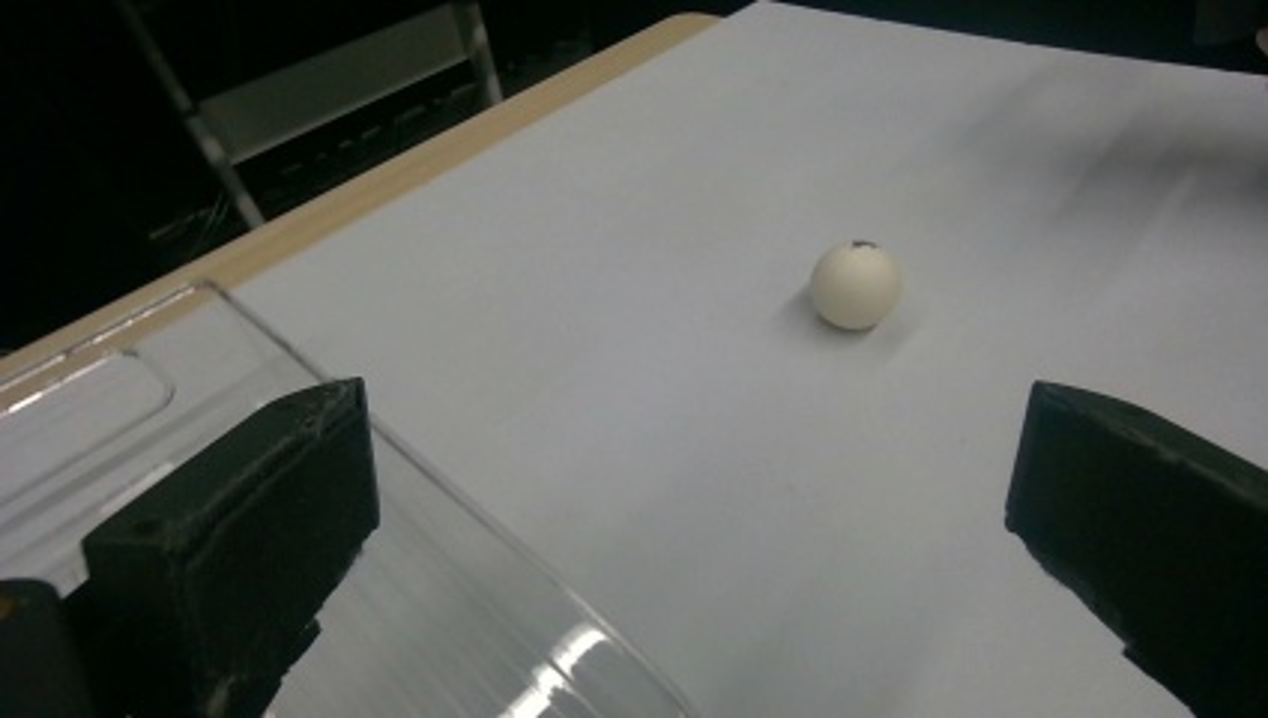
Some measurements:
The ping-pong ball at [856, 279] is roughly 3.7 cm across.
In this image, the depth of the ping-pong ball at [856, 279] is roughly 28.4 cm.
